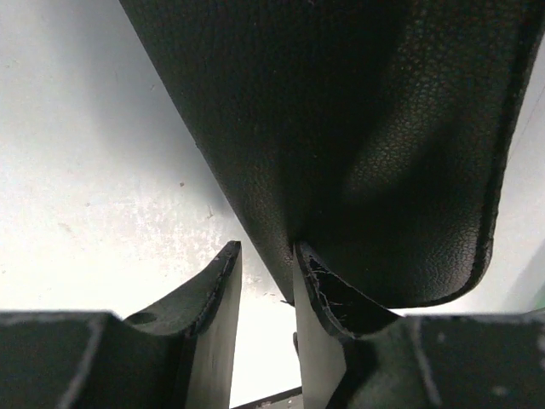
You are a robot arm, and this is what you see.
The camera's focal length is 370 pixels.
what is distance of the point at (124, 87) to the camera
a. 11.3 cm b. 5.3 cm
a. 11.3 cm
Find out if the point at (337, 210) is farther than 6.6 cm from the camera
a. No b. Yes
b. Yes
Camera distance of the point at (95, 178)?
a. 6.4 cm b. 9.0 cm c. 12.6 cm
c. 12.6 cm
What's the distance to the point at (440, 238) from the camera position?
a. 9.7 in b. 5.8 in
b. 5.8 in
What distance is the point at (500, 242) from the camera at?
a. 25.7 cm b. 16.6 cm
a. 25.7 cm
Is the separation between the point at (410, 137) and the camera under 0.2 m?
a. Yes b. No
a. Yes
